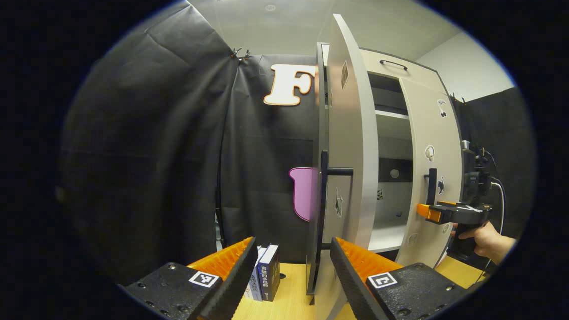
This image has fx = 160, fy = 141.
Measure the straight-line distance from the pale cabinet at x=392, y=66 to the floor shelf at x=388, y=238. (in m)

Somewhere around 0.669 m.

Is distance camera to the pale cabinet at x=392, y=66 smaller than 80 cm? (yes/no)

yes

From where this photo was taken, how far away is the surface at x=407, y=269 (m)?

Roughly 0.051 m from the viewpoint.

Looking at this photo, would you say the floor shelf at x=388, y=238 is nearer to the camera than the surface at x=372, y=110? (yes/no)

no

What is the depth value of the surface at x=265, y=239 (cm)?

It's 70.4 cm away.

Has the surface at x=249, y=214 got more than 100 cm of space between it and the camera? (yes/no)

no

